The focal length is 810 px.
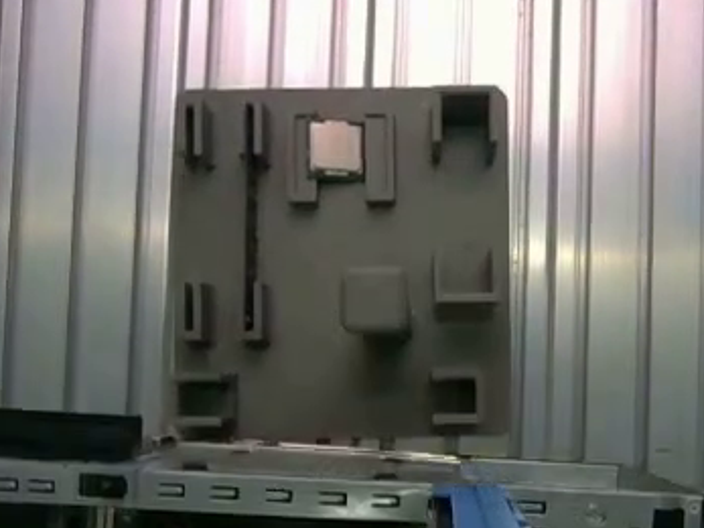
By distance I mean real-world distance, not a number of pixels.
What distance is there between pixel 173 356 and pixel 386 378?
13.1cm

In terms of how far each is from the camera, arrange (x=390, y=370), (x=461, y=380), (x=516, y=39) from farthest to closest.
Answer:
(x=516, y=39) > (x=390, y=370) > (x=461, y=380)

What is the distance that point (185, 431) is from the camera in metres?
0.475

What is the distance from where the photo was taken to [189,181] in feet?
1.726

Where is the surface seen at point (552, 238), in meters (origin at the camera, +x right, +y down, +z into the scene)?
(0.128, -0.016, 0.510)

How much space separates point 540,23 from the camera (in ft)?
1.745

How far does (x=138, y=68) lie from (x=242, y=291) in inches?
6.39

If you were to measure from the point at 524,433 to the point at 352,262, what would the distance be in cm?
15.1

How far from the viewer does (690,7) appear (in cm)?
52.5

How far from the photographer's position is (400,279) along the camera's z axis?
364mm

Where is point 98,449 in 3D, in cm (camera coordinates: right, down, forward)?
(-10.8, 7.9, 34.8)

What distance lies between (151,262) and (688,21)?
38.0 cm

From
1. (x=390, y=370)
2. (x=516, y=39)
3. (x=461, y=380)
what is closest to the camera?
(x=461, y=380)

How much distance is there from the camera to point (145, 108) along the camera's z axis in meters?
0.545

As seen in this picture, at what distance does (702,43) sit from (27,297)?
46.3 cm

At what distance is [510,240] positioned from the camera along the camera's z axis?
19.78 inches

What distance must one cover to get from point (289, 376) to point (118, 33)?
0.814ft

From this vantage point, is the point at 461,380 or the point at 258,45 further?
the point at 258,45

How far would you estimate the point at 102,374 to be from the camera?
20.47 inches

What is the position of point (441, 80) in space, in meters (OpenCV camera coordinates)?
(0.058, -0.117, 0.531)

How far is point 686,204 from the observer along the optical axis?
50.4 centimetres

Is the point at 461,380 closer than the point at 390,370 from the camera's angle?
Yes

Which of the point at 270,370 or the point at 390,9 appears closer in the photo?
the point at 270,370
